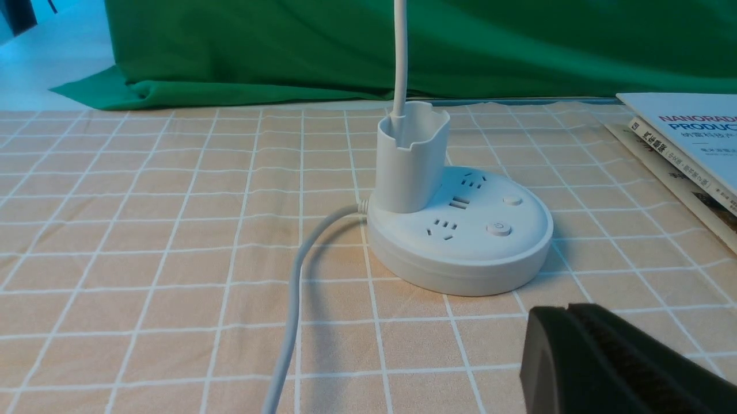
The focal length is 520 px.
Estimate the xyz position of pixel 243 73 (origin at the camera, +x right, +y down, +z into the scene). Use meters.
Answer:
(-0.151, -0.167, 0.622)

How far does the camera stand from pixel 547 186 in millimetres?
476

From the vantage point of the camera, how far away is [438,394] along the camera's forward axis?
28.4 cm

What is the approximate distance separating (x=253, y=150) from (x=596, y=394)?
1.548 ft

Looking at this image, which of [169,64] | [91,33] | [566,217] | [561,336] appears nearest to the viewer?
[561,336]

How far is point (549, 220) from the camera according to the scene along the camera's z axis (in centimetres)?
37.9

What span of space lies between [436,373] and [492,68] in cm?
43.0

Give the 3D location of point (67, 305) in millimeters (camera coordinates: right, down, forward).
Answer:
(-194, 59, 334)

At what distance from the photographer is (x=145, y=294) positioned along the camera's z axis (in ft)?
1.129

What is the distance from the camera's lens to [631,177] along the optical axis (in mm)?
490

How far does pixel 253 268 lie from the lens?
368 millimetres

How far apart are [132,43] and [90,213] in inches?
10.49

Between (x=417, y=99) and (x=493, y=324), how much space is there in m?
0.373

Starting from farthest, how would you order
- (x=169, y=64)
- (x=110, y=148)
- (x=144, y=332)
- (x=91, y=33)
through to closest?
(x=91, y=33), (x=169, y=64), (x=110, y=148), (x=144, y=332)

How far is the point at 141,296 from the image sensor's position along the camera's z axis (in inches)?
13.47

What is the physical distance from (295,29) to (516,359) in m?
0.448

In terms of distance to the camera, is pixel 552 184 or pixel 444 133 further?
pixel 552 184

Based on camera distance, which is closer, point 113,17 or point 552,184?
point 552,184

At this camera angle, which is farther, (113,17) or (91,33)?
(91,33)

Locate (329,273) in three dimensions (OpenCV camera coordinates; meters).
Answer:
(-0.029, 0.042, 0.366)

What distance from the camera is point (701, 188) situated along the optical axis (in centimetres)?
45.8

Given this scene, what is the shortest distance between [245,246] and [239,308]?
68mm

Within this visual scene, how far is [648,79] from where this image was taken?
0.642m
